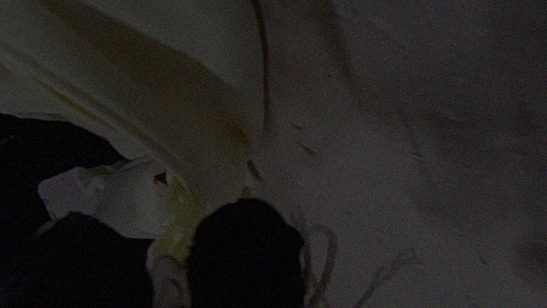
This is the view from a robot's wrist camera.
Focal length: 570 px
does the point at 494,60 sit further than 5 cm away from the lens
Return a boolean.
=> True
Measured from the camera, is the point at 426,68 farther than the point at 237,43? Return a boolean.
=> False
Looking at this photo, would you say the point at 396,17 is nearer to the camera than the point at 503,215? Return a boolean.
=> True
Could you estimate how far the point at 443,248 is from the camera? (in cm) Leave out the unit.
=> 19.9
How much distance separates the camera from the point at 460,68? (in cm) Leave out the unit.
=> 12.1
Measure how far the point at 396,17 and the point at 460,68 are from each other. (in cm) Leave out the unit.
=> 1.8
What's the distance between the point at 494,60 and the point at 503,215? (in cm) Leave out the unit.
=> 5.7
